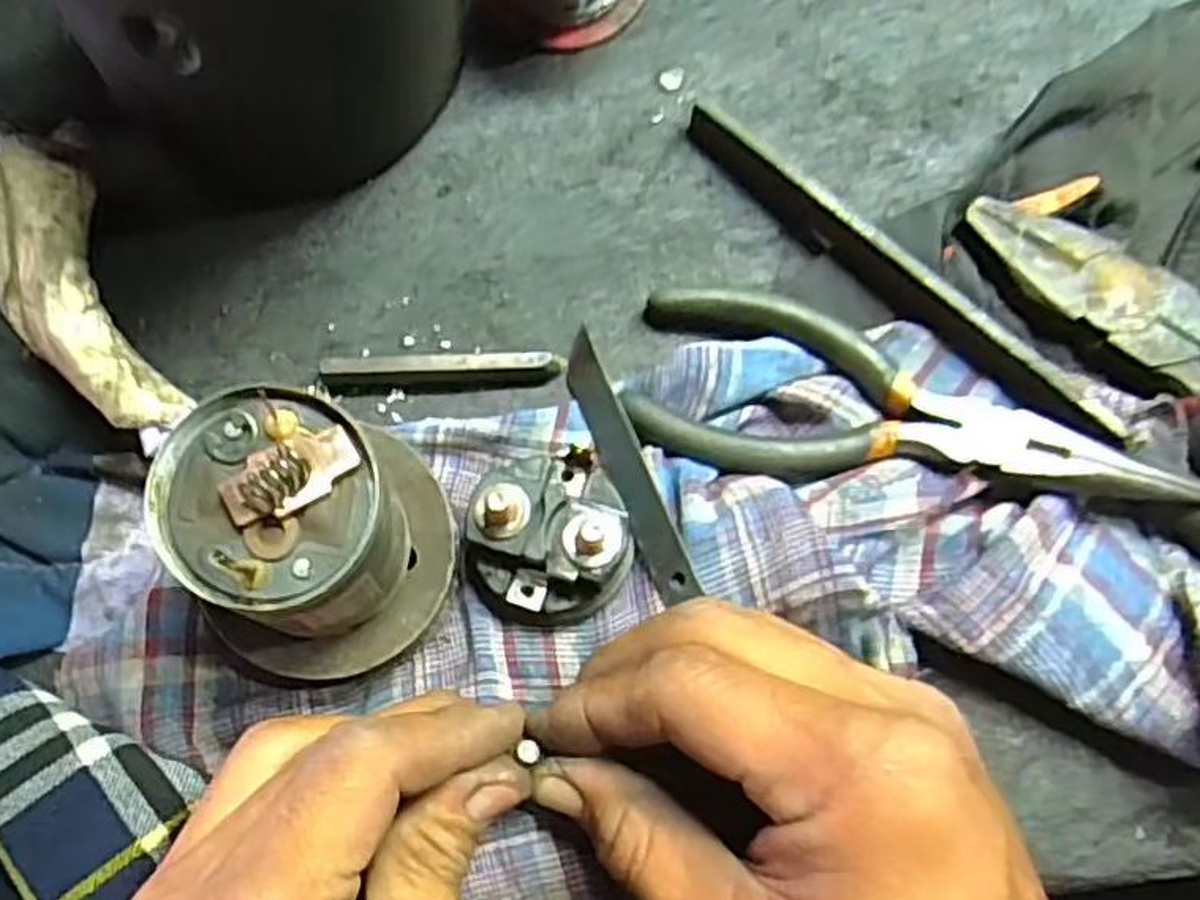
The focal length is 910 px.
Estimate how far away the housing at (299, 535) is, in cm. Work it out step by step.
Endpoints: (147, 532), (455, 532)
True size ≈ 7.8 cm
Size in the image = 455 − 147 = 308 px
Depth = focal length × true size / size in the image = 910 × 7.8 / 308 = 23.0 cm
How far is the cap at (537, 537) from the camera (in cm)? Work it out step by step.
Endpoints: (549, 453), (549, 628)
True size ≈ 4.8 cm
Size in the image = 628 − 453 = 175 px
Depth = focal length × true size / size in the image = 910 × 4.8 / 175 = 25.0 cm
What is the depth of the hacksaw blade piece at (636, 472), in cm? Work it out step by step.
Endpoints: (575, 336), (685, 602)
True size ≈ 8.2 cm
Size in the image = √((685 − 575)² + (602 − 336)²) = 288 px
Depth = focal length × true size / size in the image = 910 × 8.2 / 288 = 25.9 cm
